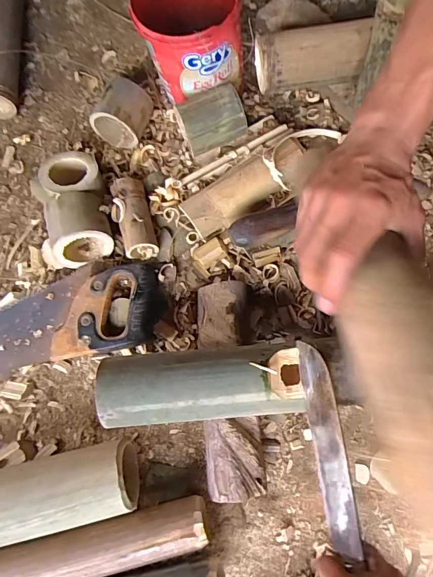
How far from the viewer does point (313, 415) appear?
40.2 centimetres

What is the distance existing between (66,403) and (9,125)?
46.6 cm

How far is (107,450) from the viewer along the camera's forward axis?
46.4 cm

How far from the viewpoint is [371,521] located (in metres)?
0.47

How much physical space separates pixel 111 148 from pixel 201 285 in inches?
10.61

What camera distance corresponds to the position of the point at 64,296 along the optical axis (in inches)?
22.08

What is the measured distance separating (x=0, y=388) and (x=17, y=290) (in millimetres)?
137

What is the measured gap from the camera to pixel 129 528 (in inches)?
17.57

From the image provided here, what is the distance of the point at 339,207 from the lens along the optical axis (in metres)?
0.28

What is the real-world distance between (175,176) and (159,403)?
33.3 cm

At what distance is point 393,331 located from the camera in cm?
22.7

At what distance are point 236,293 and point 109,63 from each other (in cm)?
46.5

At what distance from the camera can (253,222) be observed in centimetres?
51.7

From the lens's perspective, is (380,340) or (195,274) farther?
(195,274)

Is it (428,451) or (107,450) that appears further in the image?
(107,450)

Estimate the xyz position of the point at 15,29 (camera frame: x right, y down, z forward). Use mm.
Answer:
(-326, -424, 676)

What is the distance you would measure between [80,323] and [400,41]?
470 mm

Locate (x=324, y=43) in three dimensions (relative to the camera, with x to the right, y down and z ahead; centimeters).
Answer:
(14.7, -32.9, 51.6)

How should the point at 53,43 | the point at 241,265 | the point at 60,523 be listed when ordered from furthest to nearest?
the point at 53,43
the point at 241,265
the point at 60,523

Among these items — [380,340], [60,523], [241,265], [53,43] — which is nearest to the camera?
[380,340]

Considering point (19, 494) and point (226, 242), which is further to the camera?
point (226, 242)

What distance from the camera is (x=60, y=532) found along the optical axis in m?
0.45

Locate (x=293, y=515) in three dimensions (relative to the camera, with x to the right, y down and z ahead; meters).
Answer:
(0.099, 0.291, 0.481)
